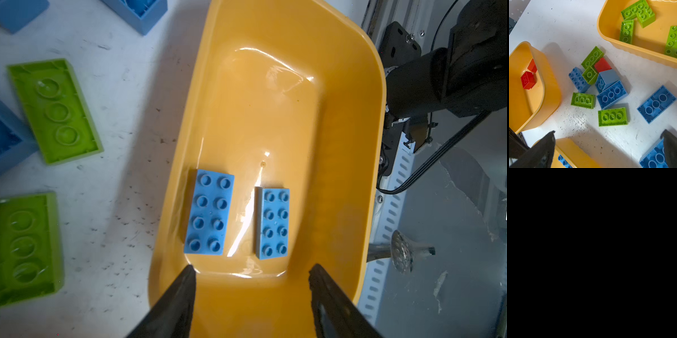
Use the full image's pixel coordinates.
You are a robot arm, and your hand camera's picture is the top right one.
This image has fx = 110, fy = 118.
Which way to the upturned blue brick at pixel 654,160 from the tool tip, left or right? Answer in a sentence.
In the photo, the upturned blue brick at pixel 654,160 is found to the right of the gripper.

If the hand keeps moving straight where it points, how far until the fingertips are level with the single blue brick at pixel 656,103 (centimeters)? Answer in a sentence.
The forward offset of the single blue brick at pixel 656,103 from the gripper's fingertips along the tool axis is 9.2 centimeters.

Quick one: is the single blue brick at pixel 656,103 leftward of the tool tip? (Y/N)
N

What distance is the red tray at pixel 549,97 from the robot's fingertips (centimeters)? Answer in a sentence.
The gap between the jaw tips and the red tray at pixel 549,97 is about 21.9 centimeters.

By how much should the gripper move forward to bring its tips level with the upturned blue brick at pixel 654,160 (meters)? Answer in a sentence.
The gripper's remaining advance to be level with the upturned blue brick at pixel 654,160 is 0.036 meters.

